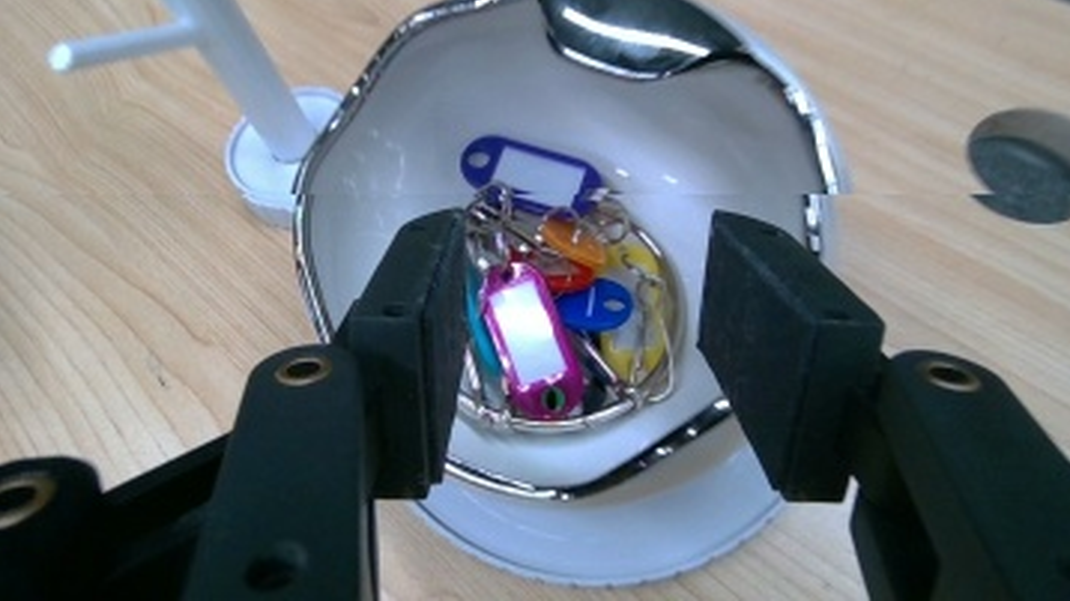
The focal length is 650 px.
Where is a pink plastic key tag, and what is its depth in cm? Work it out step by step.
Position in the image: (518, 312)
Edges: (506, 268), (556, 416)
Apparent span = sqrt((556 - 506)**2 + (416 - 268)**2) = 156 px
Actual span ~ 4.4 cm
Distance = focal length * actual span / apparent span = 650 * 4.4 / 156 = 18.3 cm
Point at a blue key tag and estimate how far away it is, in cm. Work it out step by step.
Position in the image: (593, 309)
Edges: (566, 322), (629, 293)
Apparent span = sqrt((629 - 566)**2 + (322 - 293)**2) = 69 px
Actual span ~ 2.1 cm
Distance = focal length * actual span / apparent span = 650 * 2.1 / 69 = 19.8 cm
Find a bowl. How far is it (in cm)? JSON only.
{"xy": [584, 64], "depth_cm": 14.0}
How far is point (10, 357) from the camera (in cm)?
25.7
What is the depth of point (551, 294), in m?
0.186
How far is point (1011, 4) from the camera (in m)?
0.275
